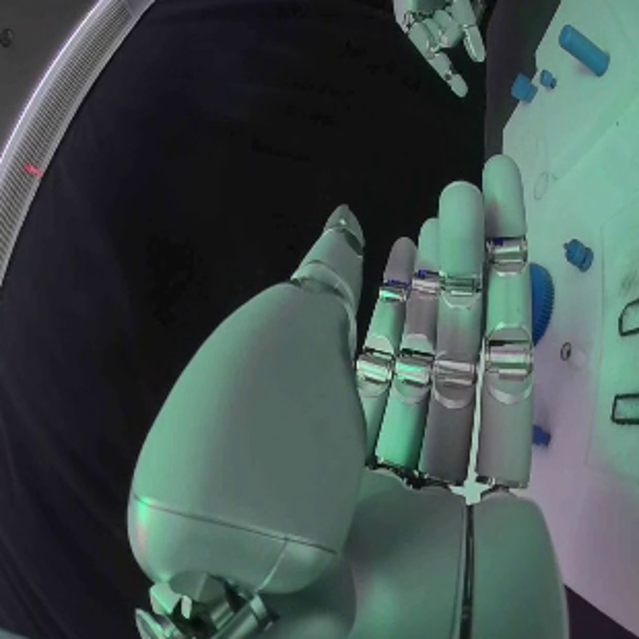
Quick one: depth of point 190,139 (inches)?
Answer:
28.5
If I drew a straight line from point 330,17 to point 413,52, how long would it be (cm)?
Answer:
30.8
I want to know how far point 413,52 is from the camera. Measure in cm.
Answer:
73.2
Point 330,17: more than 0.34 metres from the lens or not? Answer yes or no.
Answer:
yes
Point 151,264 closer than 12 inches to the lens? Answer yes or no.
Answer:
no
